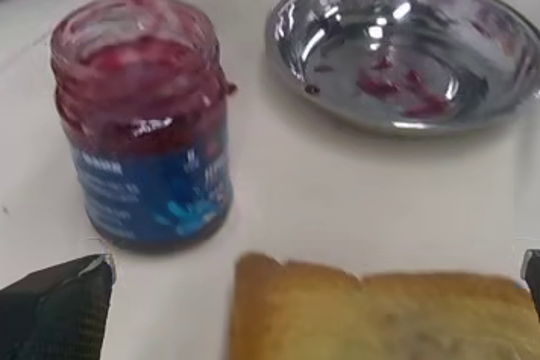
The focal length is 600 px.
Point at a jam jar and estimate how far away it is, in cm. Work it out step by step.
Pixel: (141, 85)
Edge pixels: (70, 142), (227, 100)
Size in pixels = sqrt((227 - 70)**2 + (142 - 100)**2) = 163 px
Physical size ~ 5.4 cm
Depth = focal length * physical size / size in pixels = 600 * 5.4 / 163 = 19.9 cm
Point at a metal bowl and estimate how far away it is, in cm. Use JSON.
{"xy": [395, 52], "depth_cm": 32.7}
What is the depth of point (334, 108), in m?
0.27
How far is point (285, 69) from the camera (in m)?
0.28
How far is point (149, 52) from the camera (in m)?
0.19
